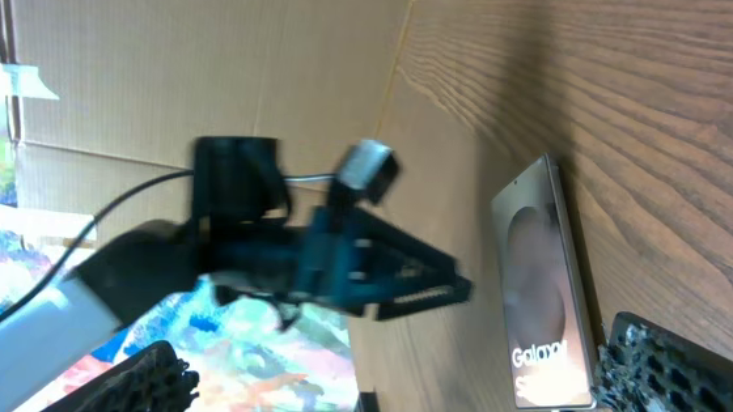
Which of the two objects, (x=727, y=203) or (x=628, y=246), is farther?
(x=628, y=246)

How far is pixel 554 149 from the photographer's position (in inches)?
11.70

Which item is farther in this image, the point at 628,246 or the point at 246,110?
the point at 246,110

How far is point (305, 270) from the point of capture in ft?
0.942

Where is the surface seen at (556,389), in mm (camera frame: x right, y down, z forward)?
(113, 109, 248)

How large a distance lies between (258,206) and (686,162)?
0.886 feet

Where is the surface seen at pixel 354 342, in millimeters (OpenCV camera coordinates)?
(-21, 236, 736)

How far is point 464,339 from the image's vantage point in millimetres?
376

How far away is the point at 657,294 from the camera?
202mm

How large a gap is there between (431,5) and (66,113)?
0.628 metres

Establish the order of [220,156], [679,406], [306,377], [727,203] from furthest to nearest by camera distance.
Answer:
[306,377] > [220,156] > [727,203] > [679,406]

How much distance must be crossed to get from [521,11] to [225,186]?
0.293 m

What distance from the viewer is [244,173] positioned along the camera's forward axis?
322mm

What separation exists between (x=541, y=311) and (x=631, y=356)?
0.204 m

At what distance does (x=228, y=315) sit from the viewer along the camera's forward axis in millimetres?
951

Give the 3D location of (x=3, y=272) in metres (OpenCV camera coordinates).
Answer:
(-0.701, 0.129, 0.832)

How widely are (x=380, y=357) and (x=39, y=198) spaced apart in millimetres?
680

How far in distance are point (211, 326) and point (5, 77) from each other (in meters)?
0.592

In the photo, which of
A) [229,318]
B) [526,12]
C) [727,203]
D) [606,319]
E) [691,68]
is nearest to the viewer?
[727,203]

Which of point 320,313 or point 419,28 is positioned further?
point 320,313

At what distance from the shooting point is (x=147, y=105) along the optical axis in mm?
738

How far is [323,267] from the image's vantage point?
286 millimetres

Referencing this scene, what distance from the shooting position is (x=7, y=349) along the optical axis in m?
0.279
